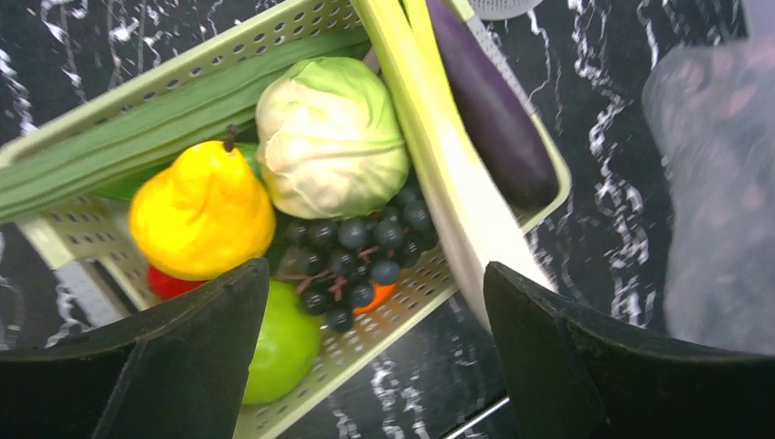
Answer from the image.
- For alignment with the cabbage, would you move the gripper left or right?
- Left, I think.
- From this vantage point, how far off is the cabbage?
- Looks like 0.201 metres.
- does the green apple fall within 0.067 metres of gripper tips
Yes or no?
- no
